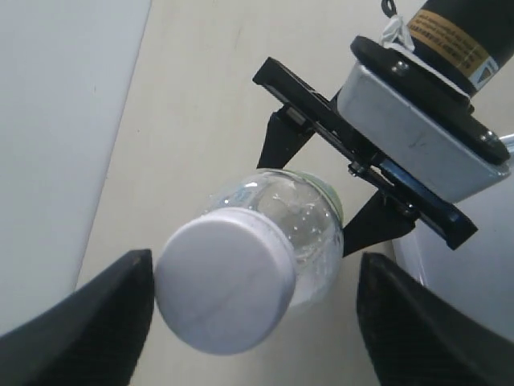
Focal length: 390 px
**With the camera at the origin and axes x right, y down, z forward, what are the coordinates of the label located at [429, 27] in millimetres?**
(91, -77, 209)

